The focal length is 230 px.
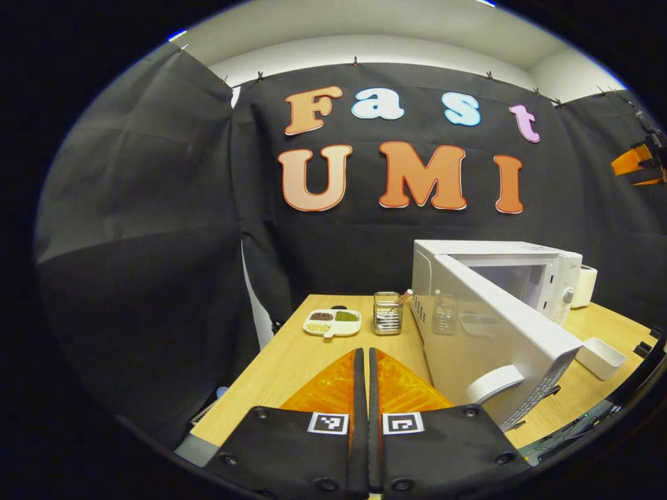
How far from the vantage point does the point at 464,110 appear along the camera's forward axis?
0.708 meters

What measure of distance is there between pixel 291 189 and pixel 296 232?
0.214m

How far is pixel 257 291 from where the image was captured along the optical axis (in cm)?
109.3

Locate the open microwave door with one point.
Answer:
(495, 337)

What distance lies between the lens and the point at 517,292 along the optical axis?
468 mm

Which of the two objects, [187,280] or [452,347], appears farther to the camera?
[187,280]

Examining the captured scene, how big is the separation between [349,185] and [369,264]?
15.01 inches

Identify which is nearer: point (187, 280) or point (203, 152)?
point (187, 280)

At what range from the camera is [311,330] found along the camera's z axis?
22.33 inches

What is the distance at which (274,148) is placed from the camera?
919 mm

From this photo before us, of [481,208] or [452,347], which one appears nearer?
[452,347]

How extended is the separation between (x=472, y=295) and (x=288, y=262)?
0.929 m

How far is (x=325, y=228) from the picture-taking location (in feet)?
3.073

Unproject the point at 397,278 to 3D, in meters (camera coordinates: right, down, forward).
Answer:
(0.265, 0.138, 0.897)

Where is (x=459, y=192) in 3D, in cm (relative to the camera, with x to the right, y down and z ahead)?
(50.5, -27.2, 77.4)

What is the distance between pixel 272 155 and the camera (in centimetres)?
93.7

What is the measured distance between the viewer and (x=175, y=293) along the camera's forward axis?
60.6 cm

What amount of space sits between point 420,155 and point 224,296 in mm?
1056
